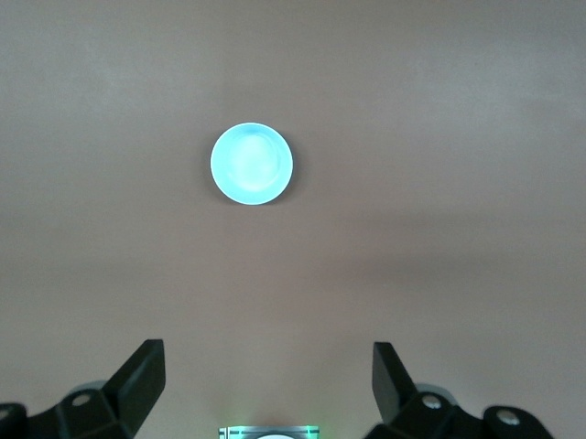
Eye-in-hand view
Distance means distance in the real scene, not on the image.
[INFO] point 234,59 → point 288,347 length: 494 mm
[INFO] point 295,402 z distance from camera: 675 mm
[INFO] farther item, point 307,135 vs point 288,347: Point 288,347
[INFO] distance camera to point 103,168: 554 mm
